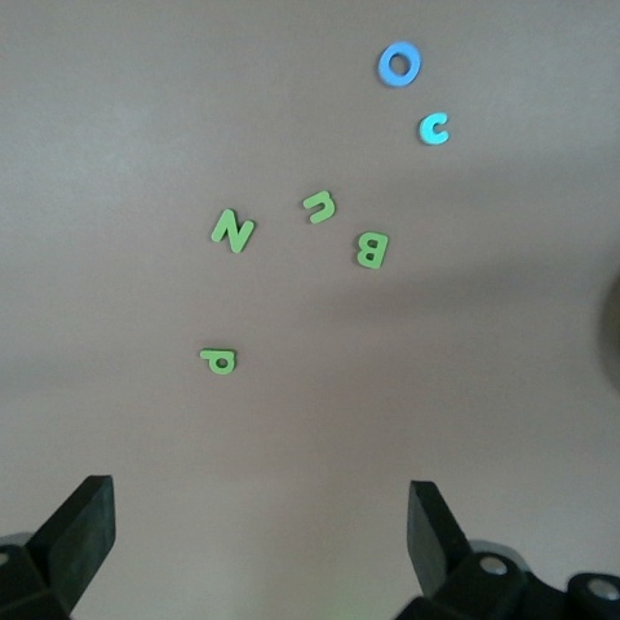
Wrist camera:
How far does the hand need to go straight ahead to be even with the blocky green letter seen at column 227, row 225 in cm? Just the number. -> 29.2
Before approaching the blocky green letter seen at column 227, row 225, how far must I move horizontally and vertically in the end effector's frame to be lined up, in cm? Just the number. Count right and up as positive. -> -4.8, 11.7
